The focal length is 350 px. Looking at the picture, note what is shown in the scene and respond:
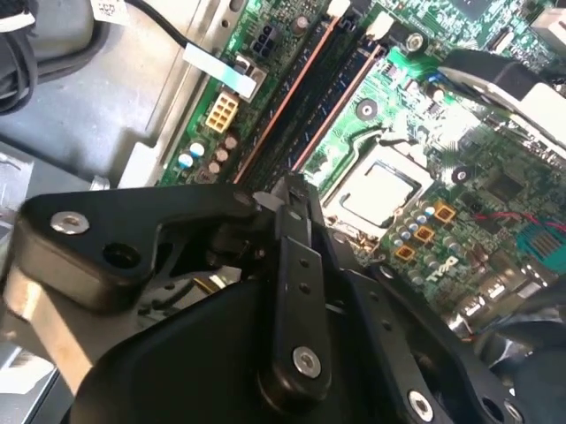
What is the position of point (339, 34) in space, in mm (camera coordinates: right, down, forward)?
(27, -82, 162)

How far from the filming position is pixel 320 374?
0.062 meters

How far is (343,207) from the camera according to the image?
219mm

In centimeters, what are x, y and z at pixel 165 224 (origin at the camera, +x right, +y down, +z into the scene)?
(-2.8, 0.3, 8.5)

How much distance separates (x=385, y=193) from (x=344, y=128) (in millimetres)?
49

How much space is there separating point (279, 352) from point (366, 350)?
0.024 meters

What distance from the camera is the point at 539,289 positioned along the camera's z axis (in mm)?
203

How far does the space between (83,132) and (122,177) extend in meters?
0.036

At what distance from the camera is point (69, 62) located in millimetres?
182

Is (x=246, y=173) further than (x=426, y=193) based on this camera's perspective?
No

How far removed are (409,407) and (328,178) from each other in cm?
16.1

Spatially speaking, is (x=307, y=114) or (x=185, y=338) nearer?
(x=185, y=338)

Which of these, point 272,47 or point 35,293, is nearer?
point 35,293

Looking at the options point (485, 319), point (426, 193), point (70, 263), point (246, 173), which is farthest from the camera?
point (485, 319)

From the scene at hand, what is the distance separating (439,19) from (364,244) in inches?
5.34

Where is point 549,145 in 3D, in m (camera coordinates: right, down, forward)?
(0.098, -0.024, 0.127)

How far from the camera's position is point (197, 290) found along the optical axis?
0.891 ft

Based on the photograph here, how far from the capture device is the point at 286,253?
0.093 m

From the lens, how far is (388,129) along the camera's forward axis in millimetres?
194

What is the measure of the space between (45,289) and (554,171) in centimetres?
26.2

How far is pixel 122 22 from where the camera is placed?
14.9 cm

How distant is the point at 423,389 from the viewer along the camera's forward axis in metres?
0.067

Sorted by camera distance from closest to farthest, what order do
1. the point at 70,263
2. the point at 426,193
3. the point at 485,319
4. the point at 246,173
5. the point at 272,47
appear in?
the point at 70,263 < the point at 272,47 < the point at 246,173 < the point at 426,193 < the point at 485,319
